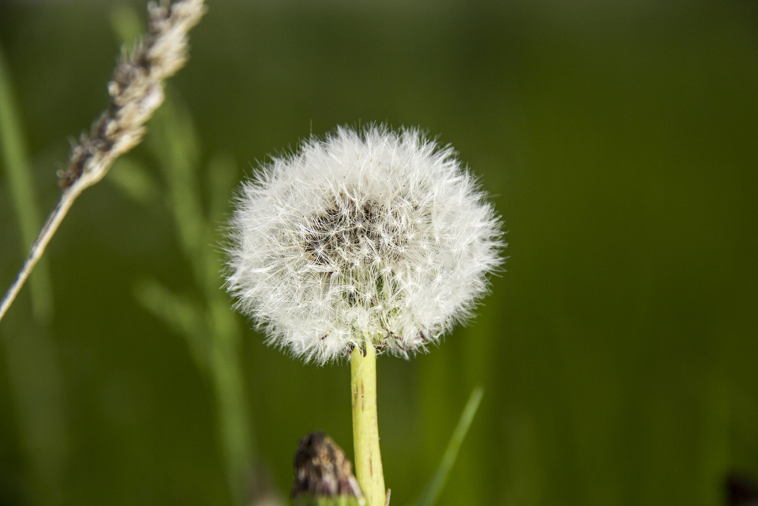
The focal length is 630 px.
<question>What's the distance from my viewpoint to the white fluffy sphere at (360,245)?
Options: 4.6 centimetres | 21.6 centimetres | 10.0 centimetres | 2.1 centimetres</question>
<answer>10.0 centimetres</answer>
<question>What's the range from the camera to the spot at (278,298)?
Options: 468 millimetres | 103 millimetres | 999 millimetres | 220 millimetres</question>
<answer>103 millimetres</answer>
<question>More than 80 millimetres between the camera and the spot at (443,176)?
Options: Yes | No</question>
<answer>Yes</answer>
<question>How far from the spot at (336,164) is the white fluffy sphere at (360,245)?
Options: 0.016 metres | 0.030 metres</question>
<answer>0.016 metres</answer>
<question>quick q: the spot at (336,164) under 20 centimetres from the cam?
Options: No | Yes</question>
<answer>Yes</answer>
